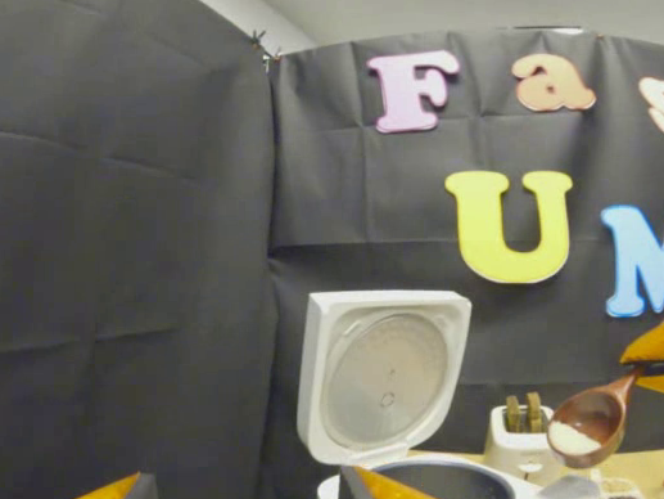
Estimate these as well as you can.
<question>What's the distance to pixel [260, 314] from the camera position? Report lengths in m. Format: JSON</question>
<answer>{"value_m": 1.147}</answer>
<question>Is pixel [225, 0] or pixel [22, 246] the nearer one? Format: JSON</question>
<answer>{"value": "pixel [22, 246]"}</answer>
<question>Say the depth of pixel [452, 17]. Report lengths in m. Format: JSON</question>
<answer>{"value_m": 2.585}</answer>
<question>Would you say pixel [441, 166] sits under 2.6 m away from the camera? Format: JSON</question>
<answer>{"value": true}</answer>
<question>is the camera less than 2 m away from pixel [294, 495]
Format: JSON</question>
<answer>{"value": true}</answer>
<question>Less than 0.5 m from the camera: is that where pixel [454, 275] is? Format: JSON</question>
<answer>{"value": false}</answer>
